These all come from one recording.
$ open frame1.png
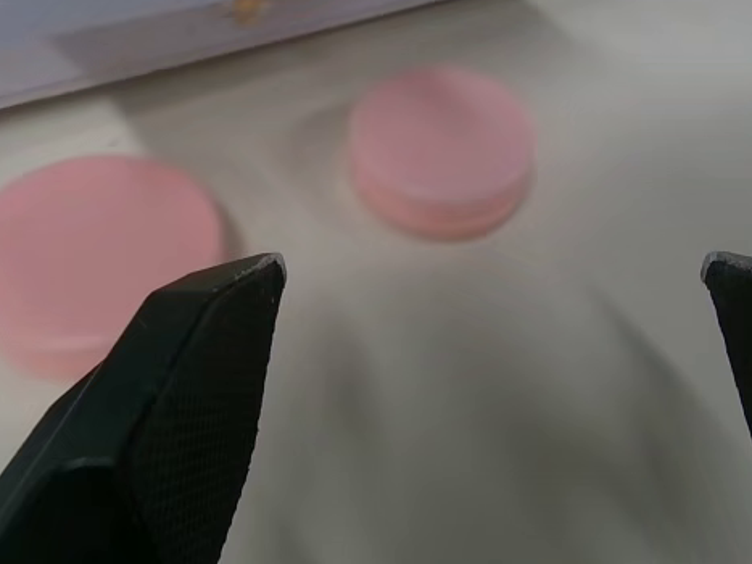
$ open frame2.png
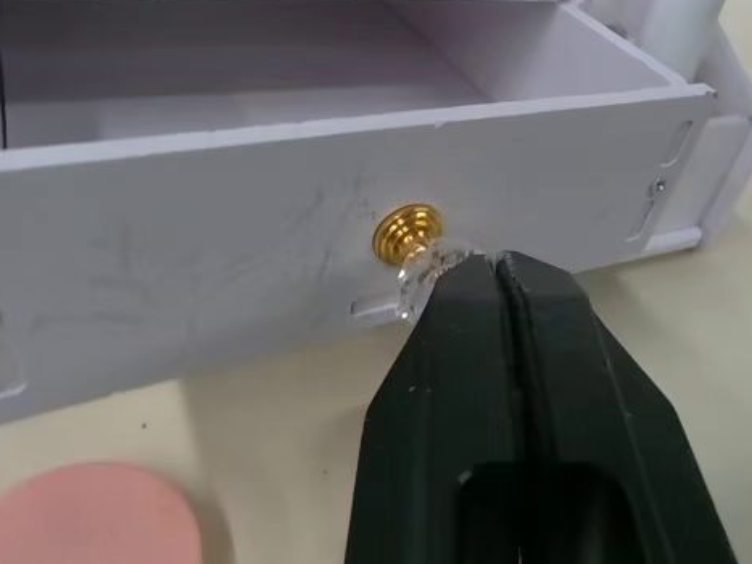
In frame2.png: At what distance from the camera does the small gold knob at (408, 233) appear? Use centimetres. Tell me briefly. About 11.1cm.
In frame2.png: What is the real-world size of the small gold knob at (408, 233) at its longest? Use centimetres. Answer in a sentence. I'd say 1.3cm.
